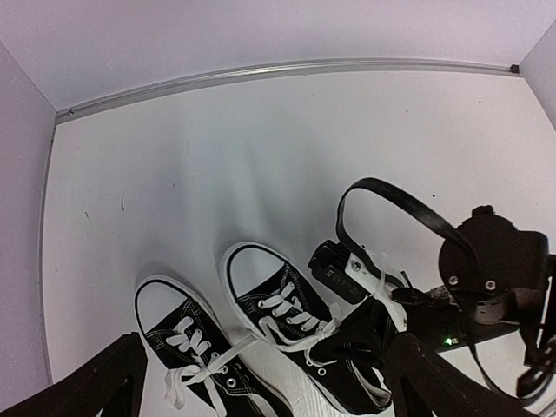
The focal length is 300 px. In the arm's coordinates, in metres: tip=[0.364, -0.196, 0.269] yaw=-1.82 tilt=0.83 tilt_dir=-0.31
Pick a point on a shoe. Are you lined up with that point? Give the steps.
Shoe: pixel (274, 301)
Going straight down, the gripper lands at: (257, 327)
Gap right in the image ≈ 0.019 m
Gap up in the image ≈ 0.027 m
Image right, in the arm's axes = (cos(yaw), sin(yaw)) = (cos(-1.82), sin(-1.82)) = (-0.247, -0.969)
Image up, in the arm's axes = (-sin(yaw), cos(yaw)) = (0.969, -0.247)
Move = gap right × image right + gap up × image up = 0.019 × (-0.247, -0.969) + 0.027 × (0.969, -0.247) = (0.021, -0.025) m
Target = tip + move = (0.364, -0.196) + (0.021, -0.025) = (0.385, -0.221) m
Length of the move = √(0.021² + (-0.025)²) = 0.033 m
Lined up (within 0.02 m)? 0.033 ≥ 0.02, so no
